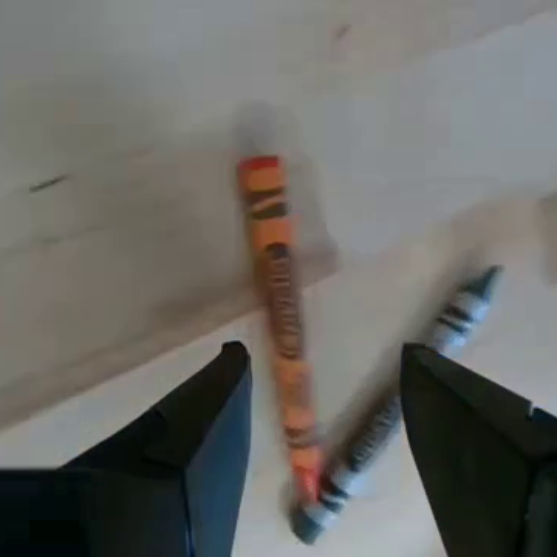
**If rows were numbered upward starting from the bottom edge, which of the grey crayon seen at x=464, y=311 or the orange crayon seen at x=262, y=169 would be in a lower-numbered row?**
The grey crayon

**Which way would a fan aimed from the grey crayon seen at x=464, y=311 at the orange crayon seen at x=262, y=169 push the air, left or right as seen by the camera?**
Left

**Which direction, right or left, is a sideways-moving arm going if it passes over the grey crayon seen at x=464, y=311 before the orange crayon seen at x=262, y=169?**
Left

